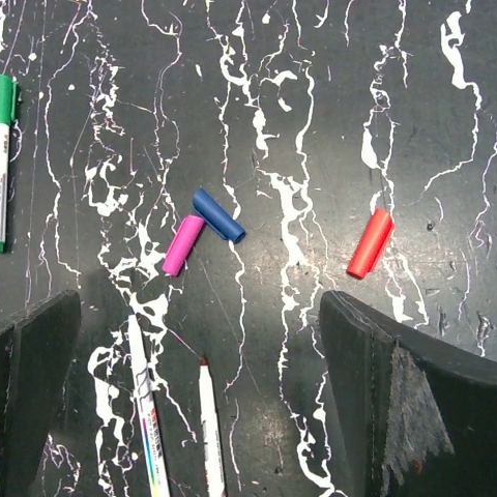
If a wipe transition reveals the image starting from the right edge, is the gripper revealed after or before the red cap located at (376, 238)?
after
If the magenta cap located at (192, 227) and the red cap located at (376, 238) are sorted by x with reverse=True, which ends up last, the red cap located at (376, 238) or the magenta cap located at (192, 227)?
the magenta cap
